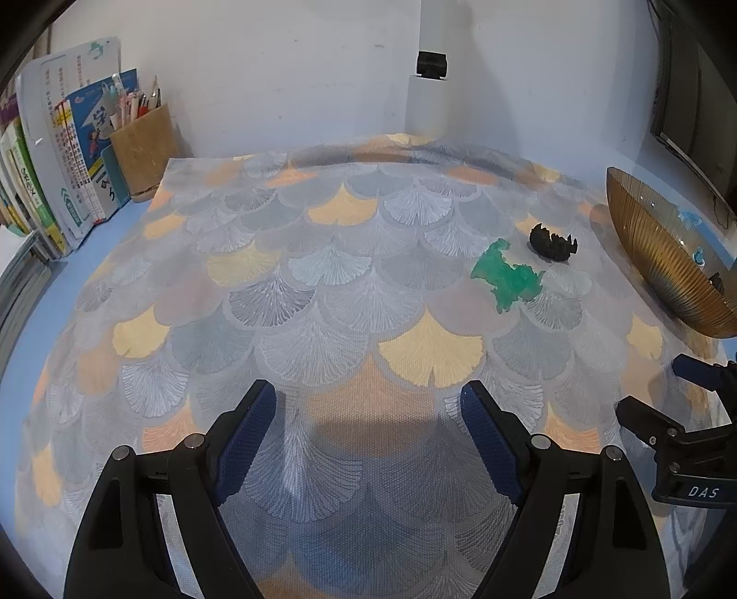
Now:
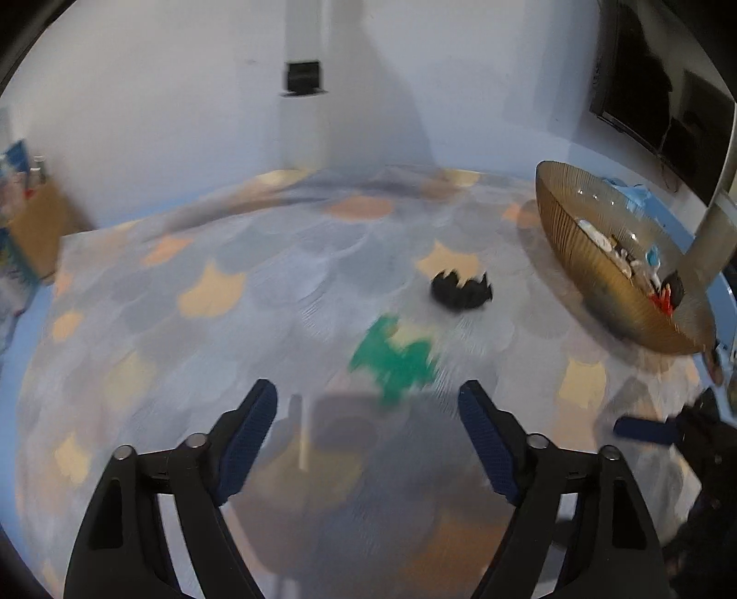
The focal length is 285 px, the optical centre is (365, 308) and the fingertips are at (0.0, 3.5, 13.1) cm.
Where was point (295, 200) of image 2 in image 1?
[415, 159]
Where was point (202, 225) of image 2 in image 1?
[325, 165]
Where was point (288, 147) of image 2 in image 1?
[412, 117]
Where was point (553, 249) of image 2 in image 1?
[620, 238]
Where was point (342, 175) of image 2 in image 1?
[456, 147]
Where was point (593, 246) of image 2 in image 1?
[660, 230]
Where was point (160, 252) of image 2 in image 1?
[280, 180]
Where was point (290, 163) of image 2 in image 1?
[413, 130]
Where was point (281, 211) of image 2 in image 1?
[403, 165]
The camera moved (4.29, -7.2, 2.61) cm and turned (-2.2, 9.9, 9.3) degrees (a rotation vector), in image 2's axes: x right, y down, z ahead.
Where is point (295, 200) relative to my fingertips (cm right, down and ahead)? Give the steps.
In image 1: (415, 159)
Lens distortion: too large to triangulate
Depth ≈ 23.0 cm
Right of the camera ≈ -6.1 cm
Down from the camera ≈ -9.4 cm
Offset = (right, down, depth) − fingertips = (-6.1, -9.4, 23.0) − (0.0, 3.5, 13.1) = (-6.1, -12.9, 9.9) cm
Would the fingertips close on that exact spot? no
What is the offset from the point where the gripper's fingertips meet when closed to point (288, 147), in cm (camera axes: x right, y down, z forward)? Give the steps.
In image 1: (412, 117)
Lens distortion: too large to triangulate
Depth ≈ 22.0 cm
Right of the camera ≈ -6.9 cm
Down from the camera ≈ -14.4 cm
Offset = (right, down, depth) − fingertips = (-6.9, -14.4, 22.0) − (0.0, 3.5, 13.1) = (-6.9, -17.9, 8.9) cm
Would the fingertips close on that exact spot? no
